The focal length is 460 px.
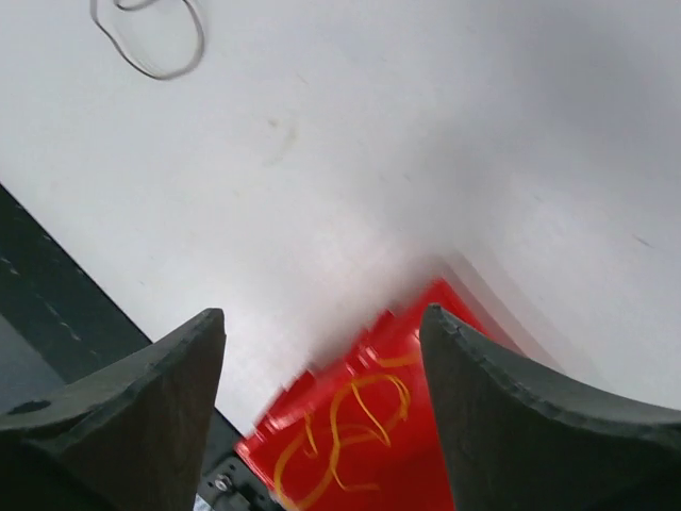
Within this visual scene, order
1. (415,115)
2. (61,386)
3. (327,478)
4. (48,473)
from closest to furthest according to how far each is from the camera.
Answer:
(48,473) < (415,115) < (327,478) < (61,386)

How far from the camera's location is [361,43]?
28.6cm

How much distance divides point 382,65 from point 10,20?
31.0cm

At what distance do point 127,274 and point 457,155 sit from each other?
0.975ft

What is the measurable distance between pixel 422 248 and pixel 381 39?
5.31 inches

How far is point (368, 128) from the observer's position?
11.84 inches

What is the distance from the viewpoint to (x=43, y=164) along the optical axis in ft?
1.295

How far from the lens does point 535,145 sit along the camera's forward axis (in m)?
0.275

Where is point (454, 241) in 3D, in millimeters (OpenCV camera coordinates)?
(75, -9, 306)

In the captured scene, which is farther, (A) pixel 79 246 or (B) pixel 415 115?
(A) pixel 79 246

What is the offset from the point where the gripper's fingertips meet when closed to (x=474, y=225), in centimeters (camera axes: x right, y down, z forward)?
(9.2, -3.9, 15.0)

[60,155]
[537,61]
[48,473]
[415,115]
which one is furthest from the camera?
[60,155]

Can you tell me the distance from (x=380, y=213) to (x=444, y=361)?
20.3 cm

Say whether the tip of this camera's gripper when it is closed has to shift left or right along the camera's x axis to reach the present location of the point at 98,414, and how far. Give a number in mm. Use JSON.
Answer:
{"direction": "left", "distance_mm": 30}

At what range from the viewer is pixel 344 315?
34.9cm

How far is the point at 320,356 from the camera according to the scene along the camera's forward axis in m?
0.366

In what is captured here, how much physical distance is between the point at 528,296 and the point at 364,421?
159mm

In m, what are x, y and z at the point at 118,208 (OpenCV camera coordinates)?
(-0.189, -0.040, 0.384)

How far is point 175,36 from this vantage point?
322mm

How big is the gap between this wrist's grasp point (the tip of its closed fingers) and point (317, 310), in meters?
0.207

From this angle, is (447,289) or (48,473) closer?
(48,473)

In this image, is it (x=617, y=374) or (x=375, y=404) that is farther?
(x=375, y=404)

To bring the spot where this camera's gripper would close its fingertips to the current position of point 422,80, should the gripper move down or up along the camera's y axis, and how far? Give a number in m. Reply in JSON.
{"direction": "up", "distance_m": 0.126}

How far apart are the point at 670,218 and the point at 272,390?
0.309 m

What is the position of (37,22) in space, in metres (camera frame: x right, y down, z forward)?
(-0.239, -0.183, 0.353)

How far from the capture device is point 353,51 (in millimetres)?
289

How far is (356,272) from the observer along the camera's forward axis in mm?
335
